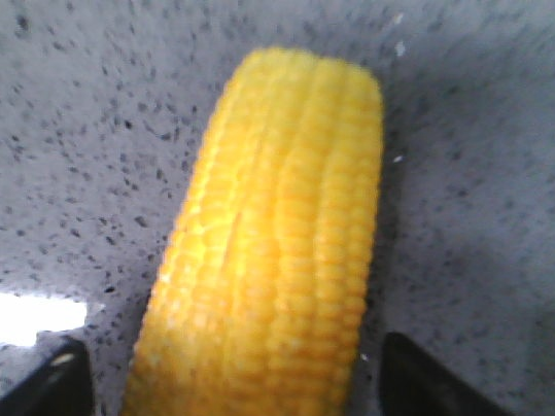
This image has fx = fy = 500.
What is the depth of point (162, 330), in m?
0.103
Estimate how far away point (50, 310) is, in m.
0.139
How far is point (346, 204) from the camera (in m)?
0.105
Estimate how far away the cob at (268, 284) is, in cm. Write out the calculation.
Actual size ≈ 4.4 cm
Edges: (162, 264), (364, 303)
Size in pixels = sqrt((364 - 162)^2 + (303 - 264)^2) = 206 px
Depth = focal length * actual size / size in pixels = 500 * 4.4 / 206 = 10.7 cm
